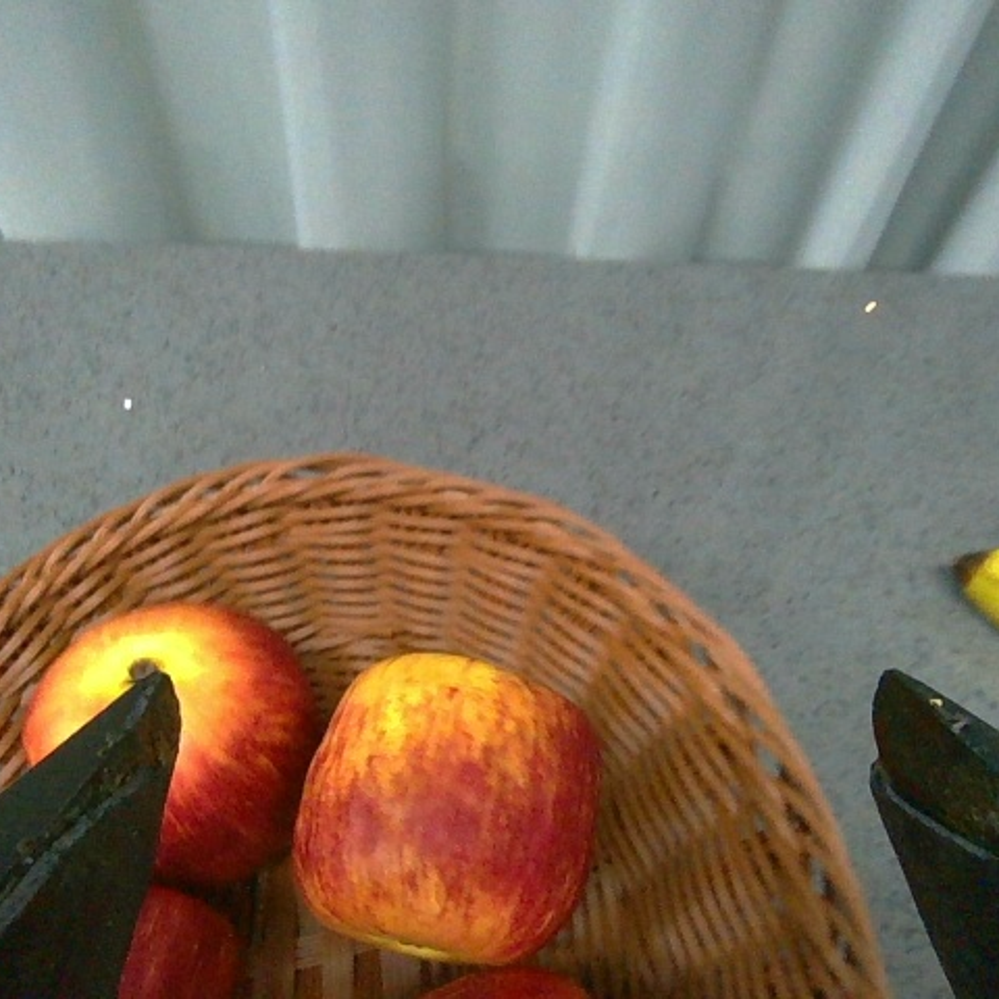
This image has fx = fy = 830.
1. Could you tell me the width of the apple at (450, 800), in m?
about 0.067 m
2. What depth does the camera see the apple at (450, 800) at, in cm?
about 17.5 cm
